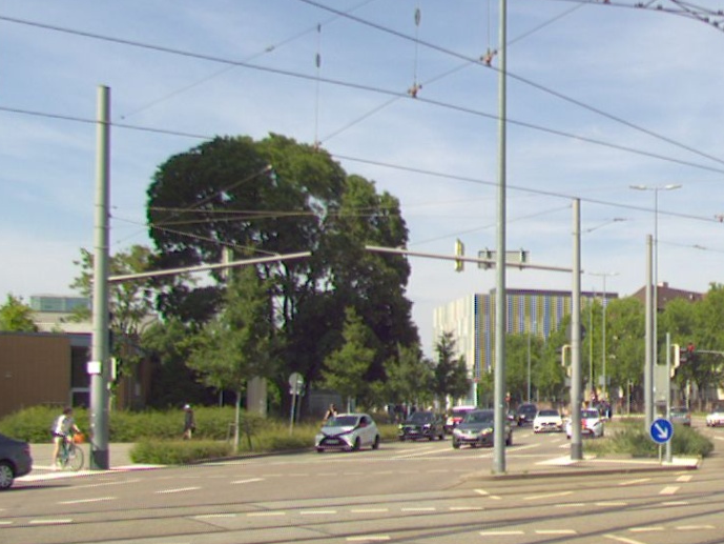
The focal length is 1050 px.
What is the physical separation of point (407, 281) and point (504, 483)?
53094 mm

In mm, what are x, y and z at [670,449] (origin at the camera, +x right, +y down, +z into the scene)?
(8372, 4673, 27375)

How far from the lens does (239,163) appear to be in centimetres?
7286

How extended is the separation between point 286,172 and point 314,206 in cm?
361

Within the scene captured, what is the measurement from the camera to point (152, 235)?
75.4 metres

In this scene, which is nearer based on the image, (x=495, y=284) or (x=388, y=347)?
(x=495, y=284)

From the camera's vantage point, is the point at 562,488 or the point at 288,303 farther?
the point at 288,303

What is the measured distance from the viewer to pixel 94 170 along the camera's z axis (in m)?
33.3

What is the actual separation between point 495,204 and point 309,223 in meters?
54.1

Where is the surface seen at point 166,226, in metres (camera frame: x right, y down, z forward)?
(-12.57, -2.78, 75.19)

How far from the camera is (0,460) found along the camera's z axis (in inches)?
958

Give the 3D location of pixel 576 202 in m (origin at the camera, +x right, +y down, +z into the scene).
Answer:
(6.10, -1.96, 29.59)

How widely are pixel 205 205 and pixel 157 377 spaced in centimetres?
1188

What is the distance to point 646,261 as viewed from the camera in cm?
3475

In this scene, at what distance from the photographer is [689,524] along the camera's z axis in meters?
12.2

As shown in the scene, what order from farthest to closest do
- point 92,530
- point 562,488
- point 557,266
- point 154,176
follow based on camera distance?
point 154,176, point 557,266, point 562,488, point 92,530

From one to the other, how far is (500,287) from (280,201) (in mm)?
49055

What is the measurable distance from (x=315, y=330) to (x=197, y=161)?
15021 millimetres

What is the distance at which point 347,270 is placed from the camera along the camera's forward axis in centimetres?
7023

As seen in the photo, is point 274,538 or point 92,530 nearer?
point 274,538

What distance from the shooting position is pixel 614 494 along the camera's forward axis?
56.3ft

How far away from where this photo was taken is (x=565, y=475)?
21758 millimetres

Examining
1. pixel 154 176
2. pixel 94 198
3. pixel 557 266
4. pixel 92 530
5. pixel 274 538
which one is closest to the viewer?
pixel 274 538
